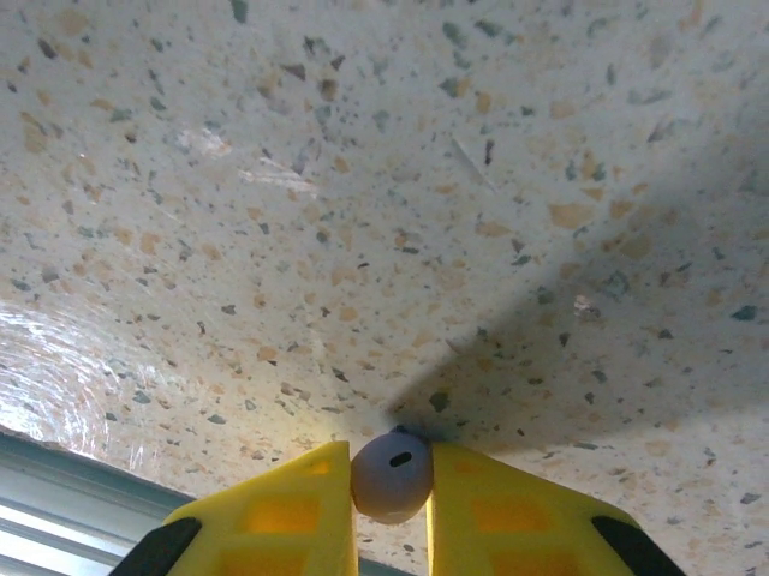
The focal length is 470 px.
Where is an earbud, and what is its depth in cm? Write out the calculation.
Pixel: (393, 465)
Opposite edges: (391, 432), (391, 523)
Size in the image = 523 - 432 = 91 px
True size ≈ 1.6 cm
Depth = focal length * true size / size in the image = 470 * 1.6 / 91 = 8.3 cm
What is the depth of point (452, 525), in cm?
6.2
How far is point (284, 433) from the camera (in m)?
0.10
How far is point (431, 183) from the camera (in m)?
0.06
